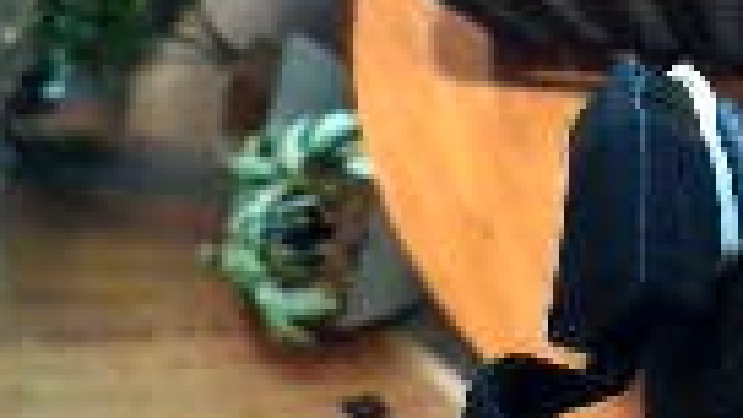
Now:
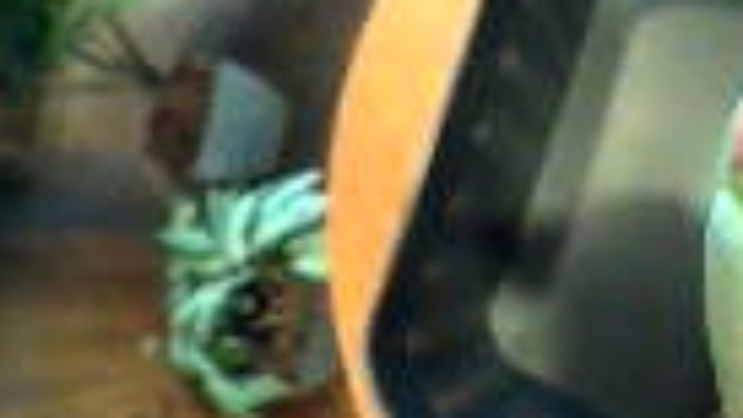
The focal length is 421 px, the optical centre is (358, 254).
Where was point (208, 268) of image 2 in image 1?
[265, 185]
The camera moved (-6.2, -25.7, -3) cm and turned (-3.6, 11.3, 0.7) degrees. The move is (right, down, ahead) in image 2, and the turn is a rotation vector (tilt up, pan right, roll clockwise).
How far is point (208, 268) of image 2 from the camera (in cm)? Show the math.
Match in image 1: (265, 185)
Lens distortion: small
With the camera's turn undone = (265, 185) rotated by (3.6, -11.3, -0.7) degrees = (170, 154)
Shift in y = 154 − 268 = -114 px
Pixels from centre = 154 − 254 = -100 px
Depth = (focal length × move down − pixels from centre × move ahead) / shift = (421 × (-25.7) − (-100) × (-3)) / (-114) = (-10819.7 − 300) / (-114) = -11119.7 / (-114) = 97.5 cm
